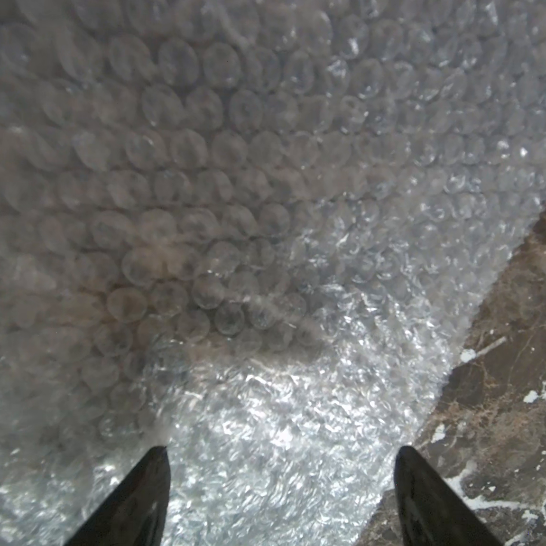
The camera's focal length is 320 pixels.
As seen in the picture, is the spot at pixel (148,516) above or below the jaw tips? In the picture, the spot at pixel (148,516) is below the jaw tips.
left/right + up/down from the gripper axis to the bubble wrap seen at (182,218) Go 2.8 cm left and 6.3 cm up.
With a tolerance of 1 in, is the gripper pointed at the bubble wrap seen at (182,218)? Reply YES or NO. NO
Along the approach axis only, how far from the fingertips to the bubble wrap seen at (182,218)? Looks like 2.6 cm.
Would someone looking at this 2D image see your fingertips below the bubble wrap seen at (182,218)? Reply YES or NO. YES.
